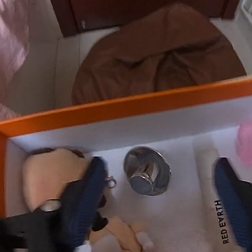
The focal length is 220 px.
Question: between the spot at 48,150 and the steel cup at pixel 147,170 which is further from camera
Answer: The spot at 48,150

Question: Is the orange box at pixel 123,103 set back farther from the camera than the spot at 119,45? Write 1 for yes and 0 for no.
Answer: 0

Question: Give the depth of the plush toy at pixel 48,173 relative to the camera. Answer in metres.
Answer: 0.137 m

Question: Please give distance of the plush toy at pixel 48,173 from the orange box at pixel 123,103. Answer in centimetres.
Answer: 6.9 cm

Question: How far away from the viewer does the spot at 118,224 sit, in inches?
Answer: 5.0 in

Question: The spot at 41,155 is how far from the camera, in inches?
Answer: 5.8 in

